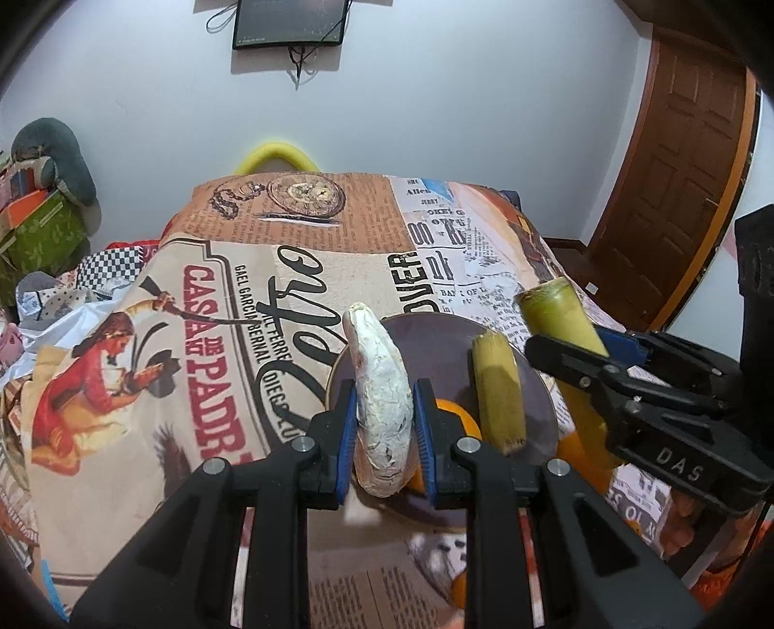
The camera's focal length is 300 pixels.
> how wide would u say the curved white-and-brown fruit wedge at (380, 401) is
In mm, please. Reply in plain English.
To fit around the curved white-and-brown fruit wedge at (380, 401), the fingers should spread 21 millimeters.
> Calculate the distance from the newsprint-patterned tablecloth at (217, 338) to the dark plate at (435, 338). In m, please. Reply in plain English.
A straight line from the newsprint-patterned tablecloth at (217, 338) to the dark plate at (435, 338) would be 0.202 meters long.
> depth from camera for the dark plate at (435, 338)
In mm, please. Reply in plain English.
From where the picture was taken, the dark plate at (435, 338) is about 266 millimeters away.
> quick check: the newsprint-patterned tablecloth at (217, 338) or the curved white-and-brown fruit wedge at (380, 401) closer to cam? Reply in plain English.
Looking at the newsprint-patterned tablecloth at (217, 338) and the curved white-and-brown fruit wedge at (380, 401), the camera sits closer to the curved white-and-brown fruit wedge.
